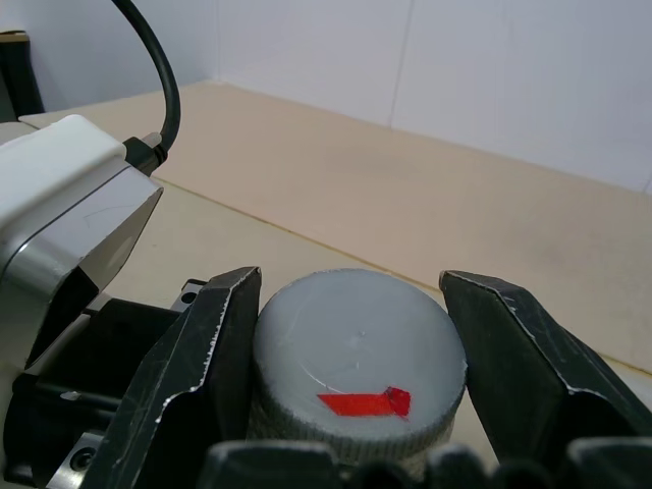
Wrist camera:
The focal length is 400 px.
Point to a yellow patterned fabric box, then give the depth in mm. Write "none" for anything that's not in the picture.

none

